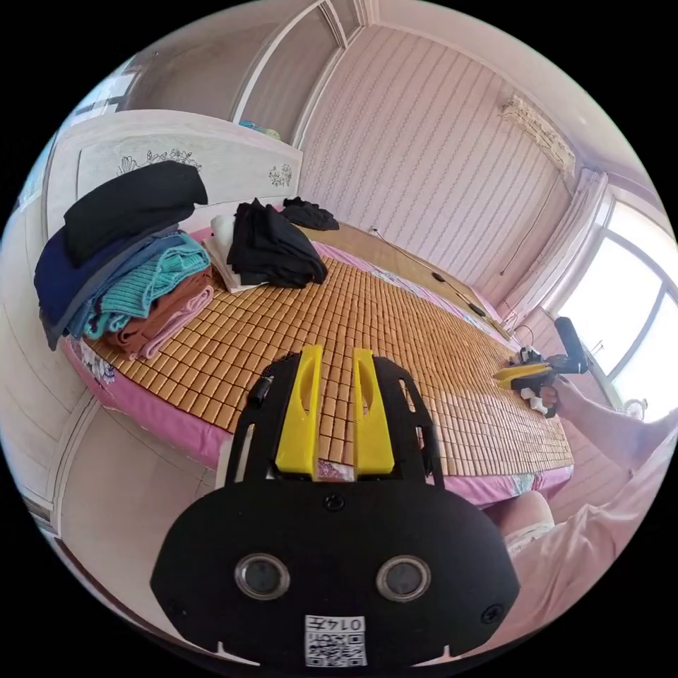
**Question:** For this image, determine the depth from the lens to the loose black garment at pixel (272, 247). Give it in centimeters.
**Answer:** Around 45.1 centimeters.

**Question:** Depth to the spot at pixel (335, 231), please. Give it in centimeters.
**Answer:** Roughly 131.5 centimeters from the viewpoint.

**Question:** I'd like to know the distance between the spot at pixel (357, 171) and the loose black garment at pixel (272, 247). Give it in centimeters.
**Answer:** Straight line: 163.4 centimeters.

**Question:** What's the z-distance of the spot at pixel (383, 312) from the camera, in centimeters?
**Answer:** Depth: 67.7 centimeters.

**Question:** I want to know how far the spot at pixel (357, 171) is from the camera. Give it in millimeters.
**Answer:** It's roughly 1365 millimeters from the lens.

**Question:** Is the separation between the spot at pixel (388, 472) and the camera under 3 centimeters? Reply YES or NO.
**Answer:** NO.

